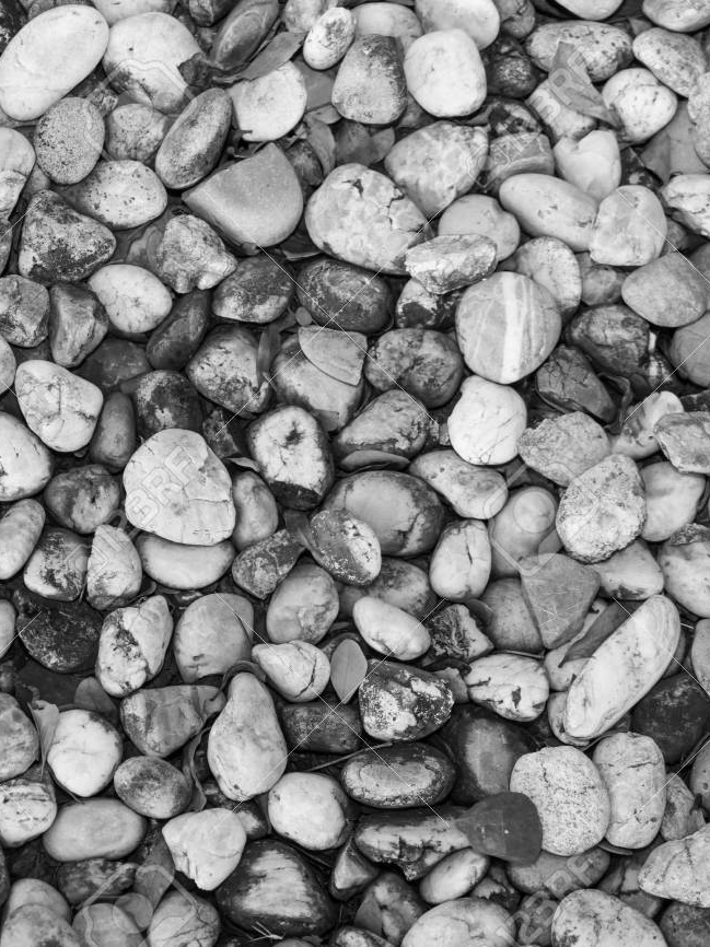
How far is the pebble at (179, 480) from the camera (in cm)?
120.0
